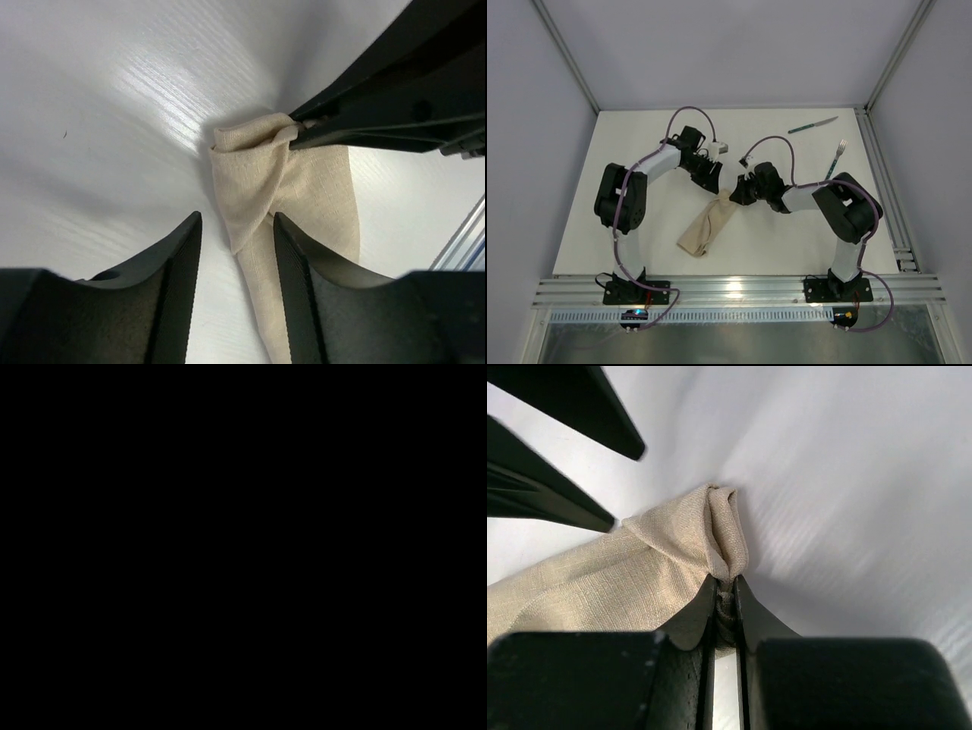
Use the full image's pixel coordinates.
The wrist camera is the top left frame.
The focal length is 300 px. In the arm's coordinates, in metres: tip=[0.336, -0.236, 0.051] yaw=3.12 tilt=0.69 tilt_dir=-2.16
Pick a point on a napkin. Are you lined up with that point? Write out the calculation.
Napkin: at (258, 174)
Where the gripper would land, going straight down: (216, 199)
Gap right in the picture ≈ 0.023 m
Gap up in the picture ≈ 0.015 m
Picture right, in the arm's axes = (cos(yaw), sin(yaw)) = (cos(3.12), sin(3.12)) = (-1.000, 0.022)
Picture up, in the arm's axes = (-sin(yaw), cos(yaw)) = (-0.022, -1.000)
Move = gap right × picture right + gap up × picture up = 0.023 × (-1.000, 0.022) + 0.015 × (-0.022, -1.000) = (-0.023, -0.014) m
New position = tip + move = (0.336, -0.236) + (-0.023, -0.014) = (0.313, -0.250) m
Length of the move = √((-0.023)² + (-0.014)²) = 0.027 m
Lined up (within 0.02 m)? 0.027 ≥ 0.02, so no
